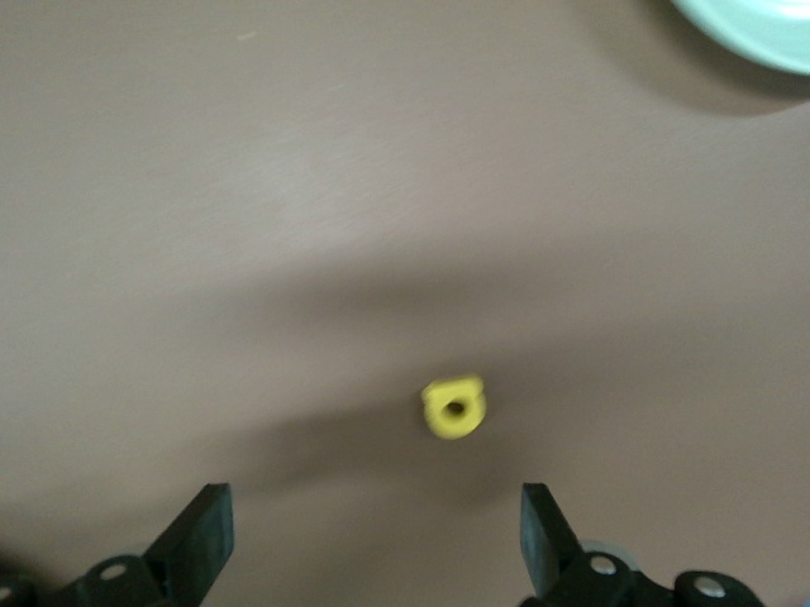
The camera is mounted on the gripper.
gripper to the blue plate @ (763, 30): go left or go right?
right
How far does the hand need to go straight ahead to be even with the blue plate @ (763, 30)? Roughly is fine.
2 inches
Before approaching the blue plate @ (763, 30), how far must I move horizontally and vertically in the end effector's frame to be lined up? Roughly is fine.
6 inches right / 7 inches up
